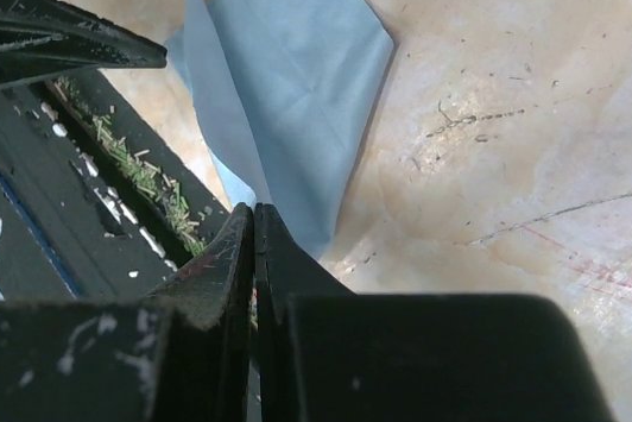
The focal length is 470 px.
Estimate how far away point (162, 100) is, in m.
0.231
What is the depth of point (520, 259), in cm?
15.4
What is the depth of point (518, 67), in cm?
15.4
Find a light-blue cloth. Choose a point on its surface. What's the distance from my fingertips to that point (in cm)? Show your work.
Where the fingertips would meet: pixel (257, 212), depth ≈ 14.9 cm
Light-blue cloth: pixel (282, 61), depth ≈ 19.7 cm
Ahead = object depth − fingertip depth = 19.7 − 14.9 = 4.8 cm
Right of the fingertips ≈ 0.9 cm
Down from the fingertips ≈ -5.7 cm
Total distance = √(ahead² + right² + down²) = √(4.8² + 0.9² + (-5.7)²) = 7.5 cm
